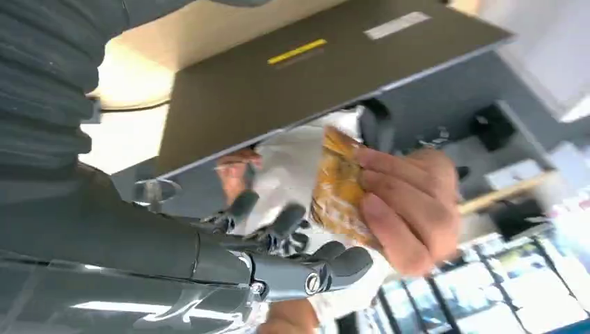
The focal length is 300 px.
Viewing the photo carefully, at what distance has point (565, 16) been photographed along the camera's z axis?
41.7 cm

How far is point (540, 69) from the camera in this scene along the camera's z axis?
1.531 feet

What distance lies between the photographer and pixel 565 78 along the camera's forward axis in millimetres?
434

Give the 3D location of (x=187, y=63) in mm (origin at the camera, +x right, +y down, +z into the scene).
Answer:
(-167, -163, 462)

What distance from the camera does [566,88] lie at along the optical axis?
435 mm

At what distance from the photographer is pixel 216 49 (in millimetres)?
456

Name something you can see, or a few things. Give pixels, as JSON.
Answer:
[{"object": "card", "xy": [337, 184]}]

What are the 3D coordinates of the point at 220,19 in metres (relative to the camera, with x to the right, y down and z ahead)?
(-0.105, -0.211, 0.420)

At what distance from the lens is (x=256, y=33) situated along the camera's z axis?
0.456 m

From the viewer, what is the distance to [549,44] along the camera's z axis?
0.447m

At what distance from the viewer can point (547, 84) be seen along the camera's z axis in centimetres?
46.2
